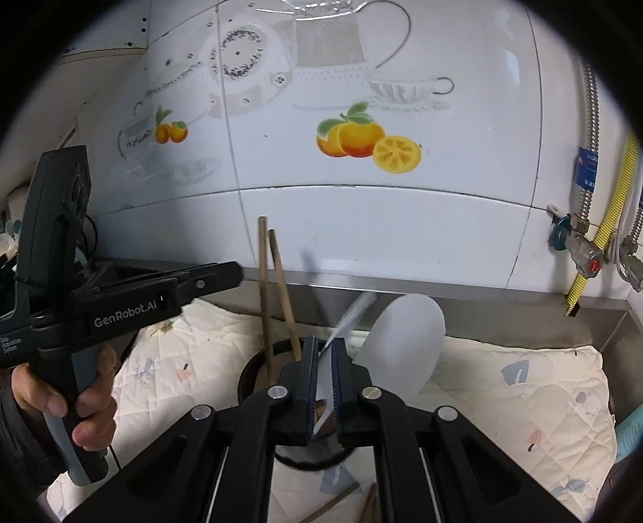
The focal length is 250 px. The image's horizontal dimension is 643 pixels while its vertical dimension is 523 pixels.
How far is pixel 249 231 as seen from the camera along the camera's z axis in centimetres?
29.6

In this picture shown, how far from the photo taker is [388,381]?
14.2 cm

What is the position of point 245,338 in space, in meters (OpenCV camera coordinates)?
(-0.118, 0.092, 0.356)

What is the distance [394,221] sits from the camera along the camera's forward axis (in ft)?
0.801

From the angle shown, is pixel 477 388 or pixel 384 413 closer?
pixel 384 413

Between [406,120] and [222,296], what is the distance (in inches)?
12.60

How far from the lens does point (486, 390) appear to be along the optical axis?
0.803 feet

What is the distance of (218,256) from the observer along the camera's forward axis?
13.21 inches

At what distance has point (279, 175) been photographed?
24.4 centimetres

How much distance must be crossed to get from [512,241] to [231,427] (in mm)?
298

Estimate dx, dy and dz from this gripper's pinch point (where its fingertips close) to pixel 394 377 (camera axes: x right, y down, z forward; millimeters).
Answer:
(44, 26, 13)

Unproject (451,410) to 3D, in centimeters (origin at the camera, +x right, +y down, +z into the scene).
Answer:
(4.3, 4.5, 6.6)

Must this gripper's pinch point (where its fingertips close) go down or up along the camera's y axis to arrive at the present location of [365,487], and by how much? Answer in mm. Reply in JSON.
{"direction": "down", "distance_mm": 179}

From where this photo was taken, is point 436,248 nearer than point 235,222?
Yes

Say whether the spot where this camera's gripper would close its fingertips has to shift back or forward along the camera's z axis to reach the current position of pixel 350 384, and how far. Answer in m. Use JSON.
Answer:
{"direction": "back", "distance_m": 0.044}

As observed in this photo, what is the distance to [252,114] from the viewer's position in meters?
0.208

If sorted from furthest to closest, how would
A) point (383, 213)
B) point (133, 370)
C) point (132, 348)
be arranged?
point (132, 348), point (133, 370), point (383, 213)

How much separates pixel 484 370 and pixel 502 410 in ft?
0.205

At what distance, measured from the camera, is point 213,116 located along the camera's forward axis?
8.41 inches

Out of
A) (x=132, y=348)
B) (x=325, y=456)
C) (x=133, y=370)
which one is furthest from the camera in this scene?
(x=132, y=348)

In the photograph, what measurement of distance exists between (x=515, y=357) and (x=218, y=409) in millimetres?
396

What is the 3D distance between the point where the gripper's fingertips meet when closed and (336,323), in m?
0.182

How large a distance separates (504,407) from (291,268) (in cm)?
33.8

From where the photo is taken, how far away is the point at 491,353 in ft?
0.830

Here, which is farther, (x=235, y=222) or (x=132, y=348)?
(x=132, y=348)

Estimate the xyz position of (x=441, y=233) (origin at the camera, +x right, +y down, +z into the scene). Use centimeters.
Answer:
(12.6, -4.7, 23.7)

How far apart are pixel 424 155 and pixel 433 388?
10.59 inches
